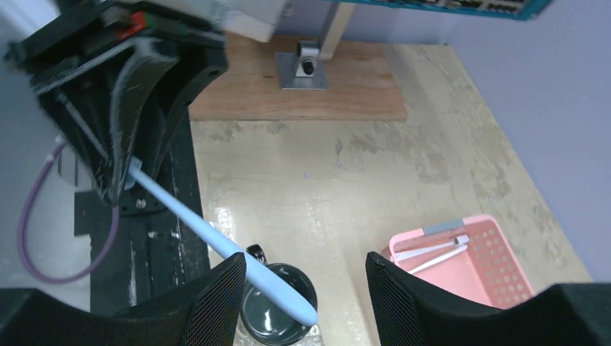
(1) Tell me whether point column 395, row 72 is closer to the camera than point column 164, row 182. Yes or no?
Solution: no
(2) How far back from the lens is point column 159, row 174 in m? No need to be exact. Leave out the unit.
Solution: 0.48
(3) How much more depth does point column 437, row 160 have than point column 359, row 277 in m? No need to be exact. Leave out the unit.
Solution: 0.16
